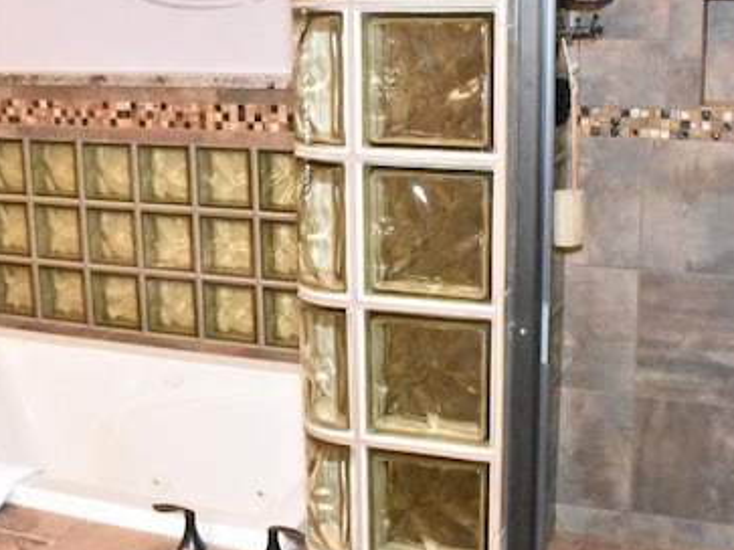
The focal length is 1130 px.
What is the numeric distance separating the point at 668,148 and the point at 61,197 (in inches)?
67.6

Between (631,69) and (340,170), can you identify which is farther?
(631,69)

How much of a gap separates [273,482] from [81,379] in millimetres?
670

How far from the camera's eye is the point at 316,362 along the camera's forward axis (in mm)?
1595

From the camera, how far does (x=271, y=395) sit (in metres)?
3.01

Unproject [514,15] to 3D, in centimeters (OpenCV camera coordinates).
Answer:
(18, -31, 135)

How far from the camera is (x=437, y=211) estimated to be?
146cm

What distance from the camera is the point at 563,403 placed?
10.5 ft

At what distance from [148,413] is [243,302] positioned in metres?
0.39

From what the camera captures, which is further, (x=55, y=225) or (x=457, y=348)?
(x=55, y=225)

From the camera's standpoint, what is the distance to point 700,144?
2.91 meters

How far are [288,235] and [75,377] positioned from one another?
738mm

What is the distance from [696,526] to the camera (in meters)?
3.12

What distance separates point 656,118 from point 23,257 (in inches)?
73.8

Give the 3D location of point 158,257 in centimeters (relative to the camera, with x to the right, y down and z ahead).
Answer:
(-58, -5, 327)

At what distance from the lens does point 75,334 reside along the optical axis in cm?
338

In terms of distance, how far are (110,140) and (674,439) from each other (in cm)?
177

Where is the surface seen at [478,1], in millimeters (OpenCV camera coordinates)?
(135, -334, 1361)

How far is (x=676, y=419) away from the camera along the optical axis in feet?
10.1

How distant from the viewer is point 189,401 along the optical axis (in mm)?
3117

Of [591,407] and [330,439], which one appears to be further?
[591,407]
